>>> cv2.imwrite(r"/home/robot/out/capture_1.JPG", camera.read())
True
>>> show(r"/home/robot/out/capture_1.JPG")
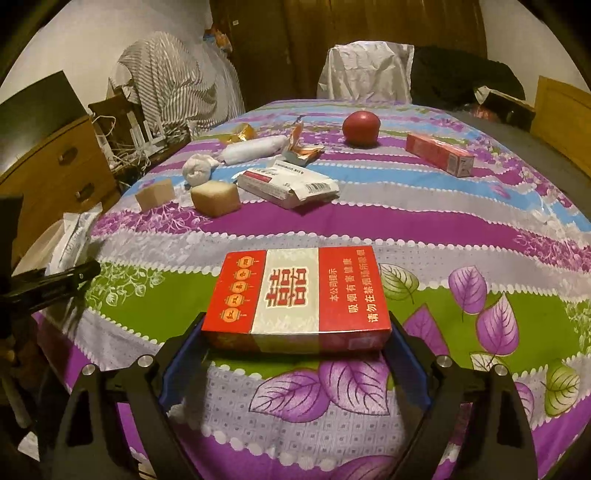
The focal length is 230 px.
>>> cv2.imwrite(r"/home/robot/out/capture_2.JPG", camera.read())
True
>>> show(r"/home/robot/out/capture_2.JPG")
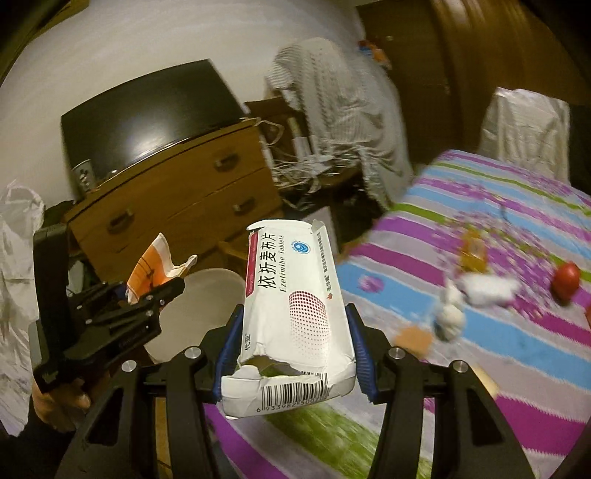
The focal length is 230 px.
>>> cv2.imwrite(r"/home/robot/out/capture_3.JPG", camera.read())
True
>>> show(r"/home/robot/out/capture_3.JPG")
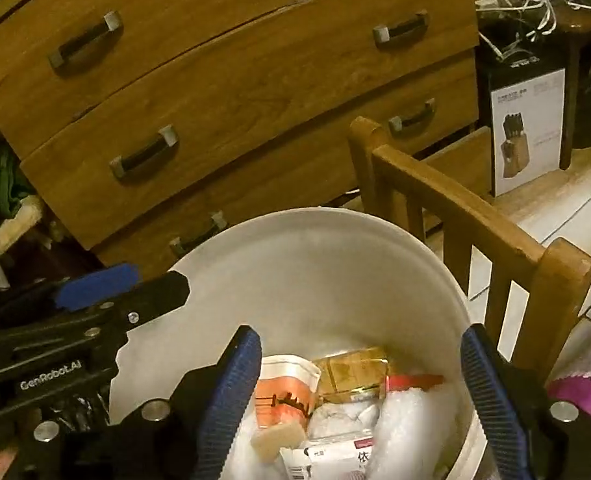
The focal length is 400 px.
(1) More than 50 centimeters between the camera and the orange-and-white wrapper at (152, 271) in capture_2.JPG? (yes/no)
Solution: No
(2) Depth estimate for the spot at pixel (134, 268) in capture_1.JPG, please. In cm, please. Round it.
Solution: The spot at pixel (134, 268) in capture_1.JPG appears at a camera distance of 18 centimeters.
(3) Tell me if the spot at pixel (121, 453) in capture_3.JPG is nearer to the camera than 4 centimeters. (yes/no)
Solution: No
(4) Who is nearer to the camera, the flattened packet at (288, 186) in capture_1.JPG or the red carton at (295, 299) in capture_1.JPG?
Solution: Comparing the flattened packet at (288, 186) in capture_1.JPG with the red carton at (295, 299) in capture_1.JPG, the nearer to the camera is the red carton.
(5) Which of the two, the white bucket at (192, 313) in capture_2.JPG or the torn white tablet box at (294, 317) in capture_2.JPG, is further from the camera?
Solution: Between the white bucket at (192, 313) in capture_2.JPG and the torn white tablet box at (294, 317) in capture_2.JPG, the greater distance from the camera belongs to the white bucket.
